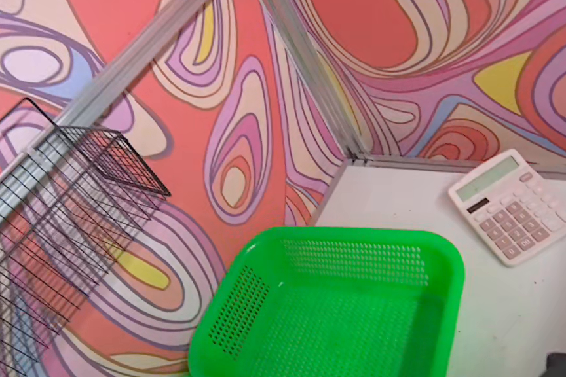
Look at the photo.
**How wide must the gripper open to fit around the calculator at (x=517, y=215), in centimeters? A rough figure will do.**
12 centimeters.

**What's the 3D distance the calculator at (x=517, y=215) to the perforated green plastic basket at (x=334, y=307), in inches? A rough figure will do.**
12 inches.

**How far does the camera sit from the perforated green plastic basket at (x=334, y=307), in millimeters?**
704 millimeters.

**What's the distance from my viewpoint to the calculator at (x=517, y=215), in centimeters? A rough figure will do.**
63 centimeters.

